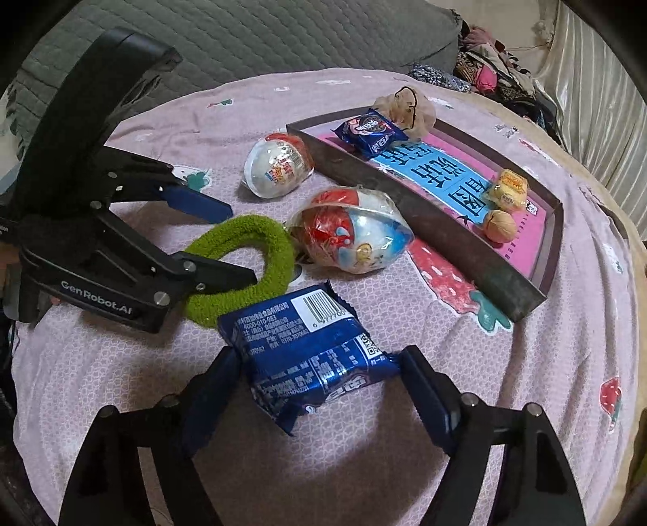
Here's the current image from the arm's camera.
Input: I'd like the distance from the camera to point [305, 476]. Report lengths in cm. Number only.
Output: 8.5
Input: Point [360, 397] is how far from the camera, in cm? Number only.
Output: 10.8
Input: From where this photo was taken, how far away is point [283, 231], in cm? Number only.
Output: 14.9
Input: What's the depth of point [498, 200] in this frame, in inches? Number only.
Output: 8.0
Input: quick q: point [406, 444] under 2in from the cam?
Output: no
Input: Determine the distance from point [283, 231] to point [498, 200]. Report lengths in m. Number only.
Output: 0.223
